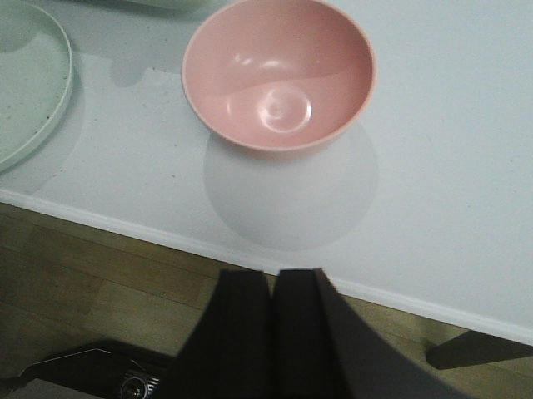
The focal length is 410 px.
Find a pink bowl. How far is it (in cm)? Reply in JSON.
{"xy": [278, 71], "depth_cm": 35.2}
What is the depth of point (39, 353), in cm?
101.3
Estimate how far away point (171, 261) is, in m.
1.087
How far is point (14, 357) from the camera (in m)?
1.012
